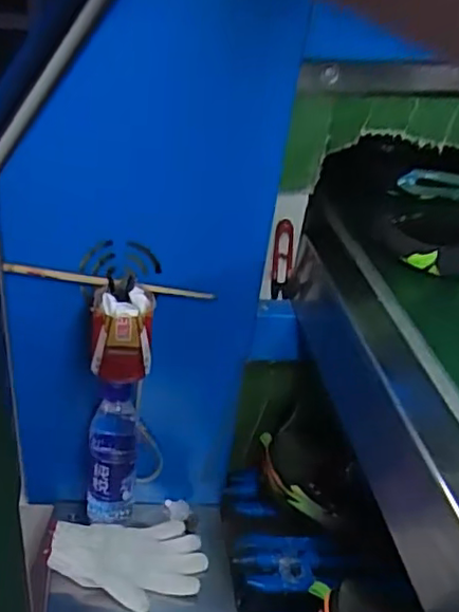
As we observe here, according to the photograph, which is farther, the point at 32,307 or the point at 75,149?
the point at 32,307

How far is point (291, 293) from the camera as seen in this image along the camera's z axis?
0.80 metres

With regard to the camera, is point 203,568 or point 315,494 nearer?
point 203,568

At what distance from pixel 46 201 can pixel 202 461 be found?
0.40 metres

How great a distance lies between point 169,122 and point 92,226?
15.2 centimetres

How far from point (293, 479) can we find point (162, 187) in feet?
1.43

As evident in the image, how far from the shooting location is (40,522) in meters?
0.86

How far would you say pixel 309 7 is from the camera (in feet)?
1.90

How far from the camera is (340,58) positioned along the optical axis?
2.130ft

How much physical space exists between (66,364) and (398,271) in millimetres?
384

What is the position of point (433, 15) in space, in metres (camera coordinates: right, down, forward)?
(0.151, -0.215, 0.615)

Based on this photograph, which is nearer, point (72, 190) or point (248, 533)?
point (72, 190)

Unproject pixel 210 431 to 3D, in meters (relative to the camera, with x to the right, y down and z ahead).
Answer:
(-0.024, 0.171, 0.877)

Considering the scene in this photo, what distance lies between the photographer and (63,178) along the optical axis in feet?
2.25

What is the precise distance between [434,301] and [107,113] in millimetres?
366

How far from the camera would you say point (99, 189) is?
69.0cm

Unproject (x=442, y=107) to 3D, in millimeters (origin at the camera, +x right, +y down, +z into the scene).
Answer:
(194, -175, 723)

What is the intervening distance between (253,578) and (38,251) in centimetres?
49.5

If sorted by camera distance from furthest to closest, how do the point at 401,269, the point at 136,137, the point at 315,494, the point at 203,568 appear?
the point at 315,494 > the point at 203,568 > the point at 401,269 > the point at 136,137

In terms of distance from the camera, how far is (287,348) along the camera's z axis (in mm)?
763

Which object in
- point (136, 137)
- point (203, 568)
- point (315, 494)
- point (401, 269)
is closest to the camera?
point (136, 137)

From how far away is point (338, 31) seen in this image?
0.61 meters

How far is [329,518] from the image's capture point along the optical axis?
871 millimetres
